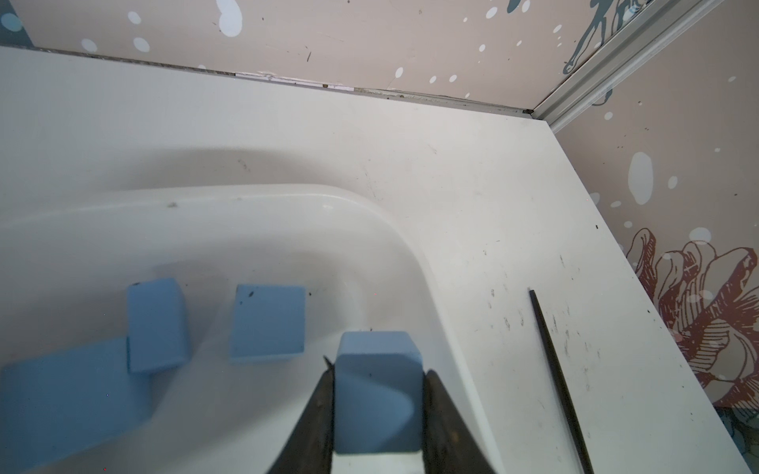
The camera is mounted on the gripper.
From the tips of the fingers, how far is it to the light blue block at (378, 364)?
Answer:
That's about 12 millimeters.
